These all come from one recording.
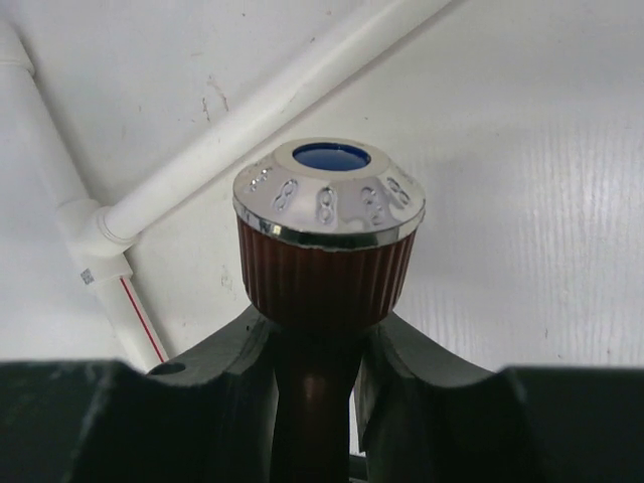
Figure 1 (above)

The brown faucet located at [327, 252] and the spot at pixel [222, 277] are 0.208 m apart.
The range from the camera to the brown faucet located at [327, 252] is 0.078 m.
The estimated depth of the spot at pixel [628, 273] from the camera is 0.179 m.
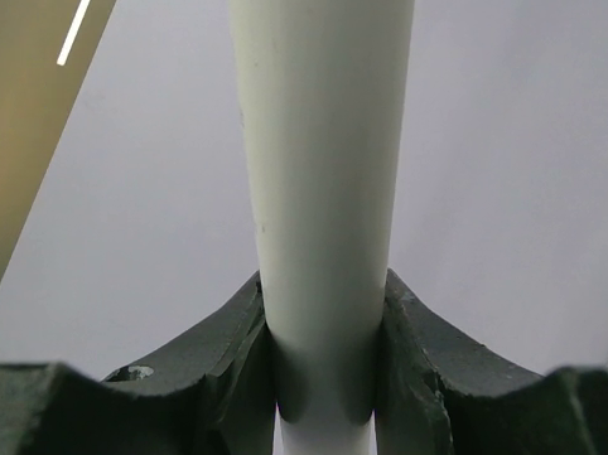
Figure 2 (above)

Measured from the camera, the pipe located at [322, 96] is 0.068 m away.
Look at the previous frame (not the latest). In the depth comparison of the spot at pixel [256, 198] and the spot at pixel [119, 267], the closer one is the spot at pixel [256, 198].
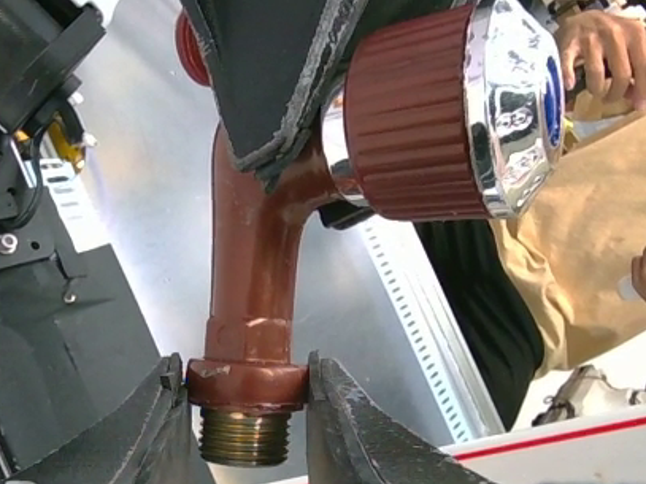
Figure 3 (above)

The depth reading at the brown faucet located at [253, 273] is 0.130 m.
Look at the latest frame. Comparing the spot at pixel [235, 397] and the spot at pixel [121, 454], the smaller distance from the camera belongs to the spot at pixel [121, 454].
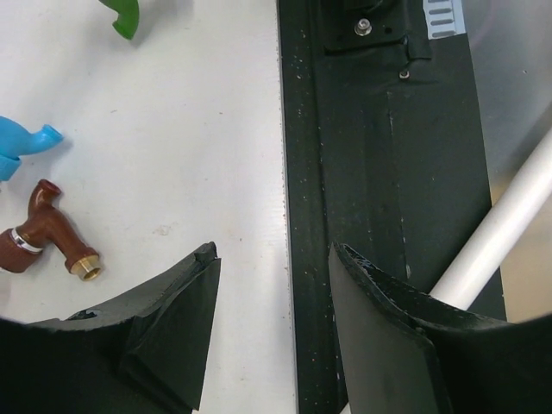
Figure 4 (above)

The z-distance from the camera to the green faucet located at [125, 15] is 0.305 m.
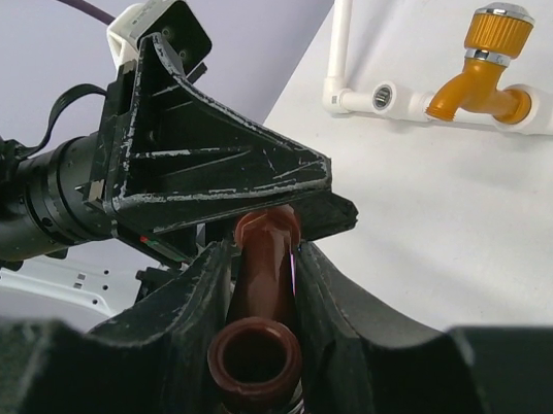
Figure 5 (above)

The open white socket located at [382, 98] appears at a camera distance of 0.446 m.
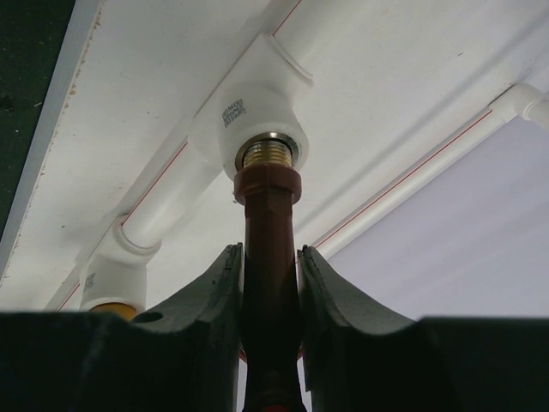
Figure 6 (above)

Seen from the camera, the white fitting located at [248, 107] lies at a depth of 0.140 m.
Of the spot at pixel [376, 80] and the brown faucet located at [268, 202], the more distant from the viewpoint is the spot at pixel [376, 80].
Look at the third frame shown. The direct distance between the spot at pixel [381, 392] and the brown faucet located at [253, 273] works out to 0.560 m.
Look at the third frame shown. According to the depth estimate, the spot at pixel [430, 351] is 0.778 m from the camera.
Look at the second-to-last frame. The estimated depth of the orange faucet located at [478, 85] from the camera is 0.281 m.
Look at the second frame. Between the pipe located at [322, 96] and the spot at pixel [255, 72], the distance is 0.010 m.
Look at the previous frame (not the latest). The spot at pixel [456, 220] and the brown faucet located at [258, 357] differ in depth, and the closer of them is the brown faucet located at [258, 357].
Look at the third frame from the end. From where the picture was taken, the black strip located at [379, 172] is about 0.277 m away.
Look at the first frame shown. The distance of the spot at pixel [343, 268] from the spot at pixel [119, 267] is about 0.259 m.
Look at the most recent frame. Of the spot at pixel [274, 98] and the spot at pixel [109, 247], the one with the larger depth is the spot at pixel [109, 247].
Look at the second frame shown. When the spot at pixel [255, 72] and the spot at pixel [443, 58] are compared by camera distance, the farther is the spot at pixel [443, 58].
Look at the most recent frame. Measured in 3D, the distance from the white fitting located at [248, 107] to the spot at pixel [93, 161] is 0.089 m.
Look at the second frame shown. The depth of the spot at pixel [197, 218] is 0.718 m.
